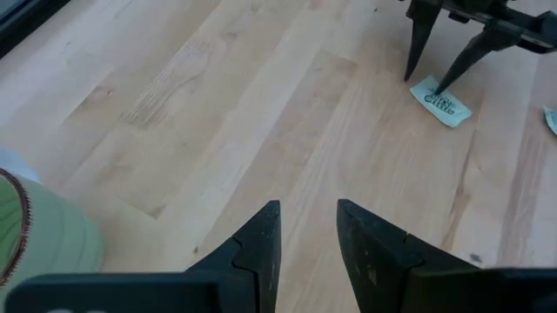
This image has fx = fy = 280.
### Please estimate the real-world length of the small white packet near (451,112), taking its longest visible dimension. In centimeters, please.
Approx. 6.0 centimetres.

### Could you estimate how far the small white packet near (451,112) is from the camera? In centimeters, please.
Approx. 30.0 centimetres.

